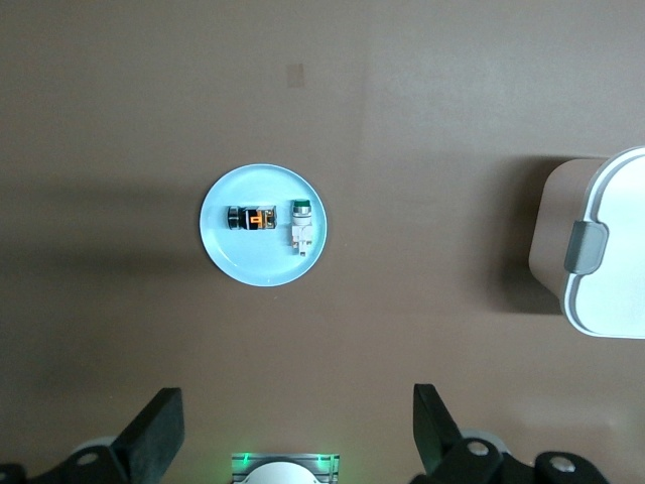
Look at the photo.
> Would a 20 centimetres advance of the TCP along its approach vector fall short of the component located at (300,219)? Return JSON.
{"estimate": true}
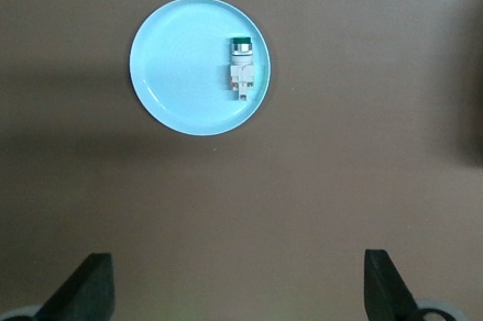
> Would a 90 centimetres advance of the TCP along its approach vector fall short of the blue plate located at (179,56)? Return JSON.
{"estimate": false}
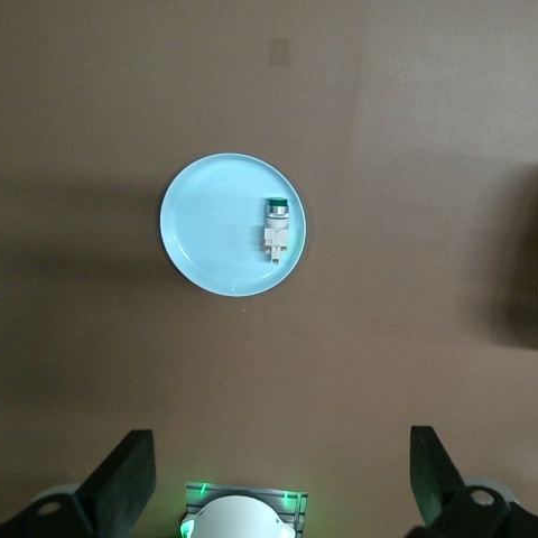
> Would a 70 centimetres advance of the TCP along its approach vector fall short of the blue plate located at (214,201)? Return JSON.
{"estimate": false}
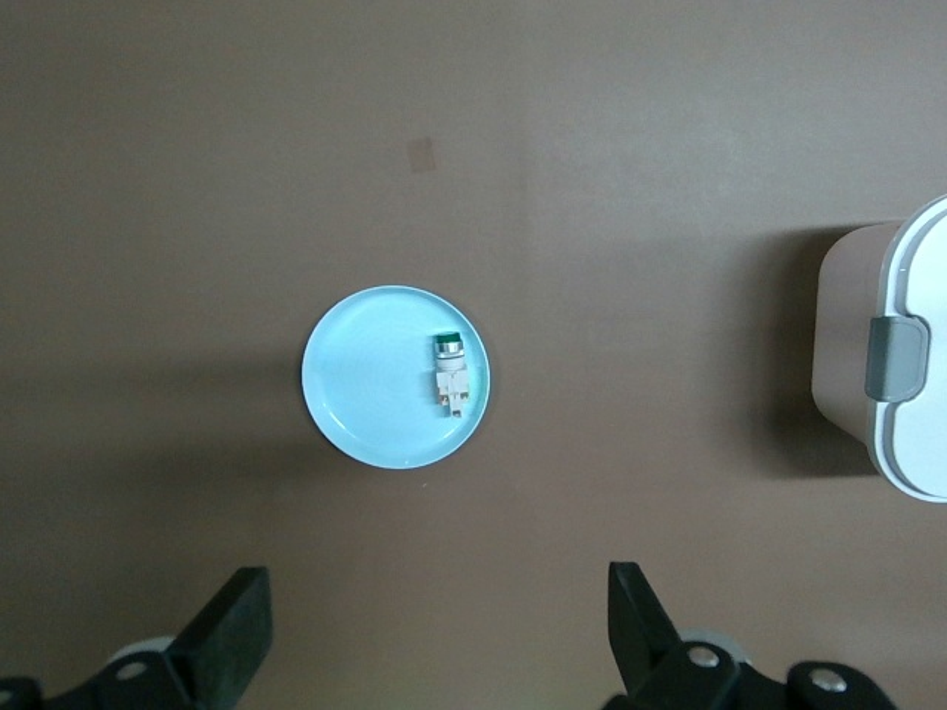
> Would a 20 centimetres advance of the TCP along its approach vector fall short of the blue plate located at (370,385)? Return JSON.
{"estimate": true}
